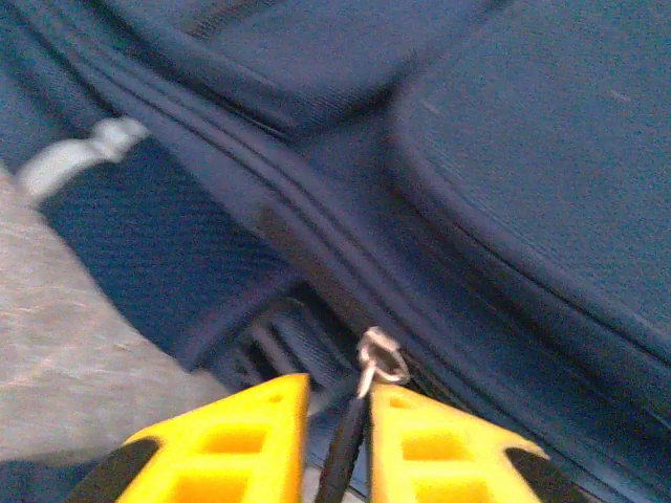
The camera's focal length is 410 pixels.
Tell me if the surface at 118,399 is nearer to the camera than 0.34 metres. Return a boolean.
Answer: True
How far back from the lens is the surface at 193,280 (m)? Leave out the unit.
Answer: 0.20
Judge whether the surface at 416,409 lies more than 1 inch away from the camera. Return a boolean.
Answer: True
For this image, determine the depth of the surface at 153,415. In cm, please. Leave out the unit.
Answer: 16
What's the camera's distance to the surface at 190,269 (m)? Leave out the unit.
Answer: 0.20
